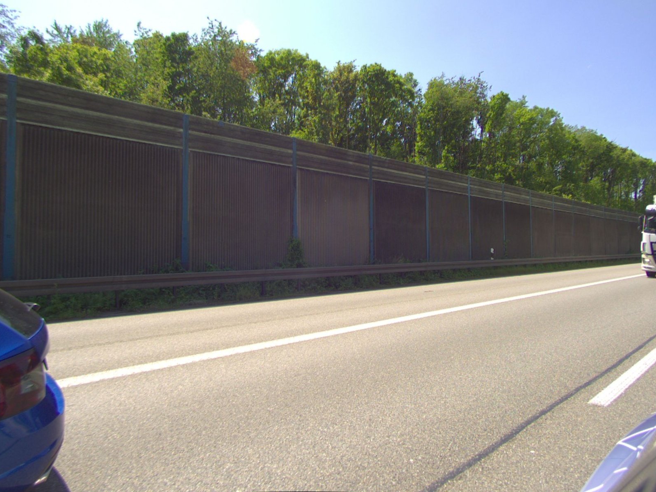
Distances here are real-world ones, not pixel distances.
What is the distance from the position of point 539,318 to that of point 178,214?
29.7ft

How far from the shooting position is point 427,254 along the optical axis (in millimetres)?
19258

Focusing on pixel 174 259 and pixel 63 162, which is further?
pixel 174 259

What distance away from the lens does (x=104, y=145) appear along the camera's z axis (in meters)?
9.87

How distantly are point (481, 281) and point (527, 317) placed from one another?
849 centimetres

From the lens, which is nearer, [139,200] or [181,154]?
[139,200]

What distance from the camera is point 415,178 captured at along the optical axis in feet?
62.1

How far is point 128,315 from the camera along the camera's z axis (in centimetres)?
805

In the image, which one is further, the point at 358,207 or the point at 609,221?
the point at 609,221

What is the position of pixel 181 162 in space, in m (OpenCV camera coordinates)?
(-4.14, -2.28, 11.25)

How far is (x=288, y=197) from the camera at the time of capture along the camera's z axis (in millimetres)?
13760

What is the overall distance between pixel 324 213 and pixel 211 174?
463 centimetres

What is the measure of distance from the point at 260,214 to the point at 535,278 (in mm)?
12832

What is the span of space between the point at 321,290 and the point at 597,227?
33592mm

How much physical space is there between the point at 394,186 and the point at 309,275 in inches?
279

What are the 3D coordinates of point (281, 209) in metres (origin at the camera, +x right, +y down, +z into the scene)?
(-1.58, -1.17, 13.60)

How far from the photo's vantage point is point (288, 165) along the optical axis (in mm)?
13898

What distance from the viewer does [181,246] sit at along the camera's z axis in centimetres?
1121

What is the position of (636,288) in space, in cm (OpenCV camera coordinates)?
(1047, 138, 1453)

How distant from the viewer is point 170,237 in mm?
10986

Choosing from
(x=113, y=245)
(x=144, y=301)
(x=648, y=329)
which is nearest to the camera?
(x=648, y=329)

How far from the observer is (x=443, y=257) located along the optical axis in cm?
2011

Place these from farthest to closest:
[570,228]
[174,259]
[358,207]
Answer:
[570,228], [358,207], [174,259]
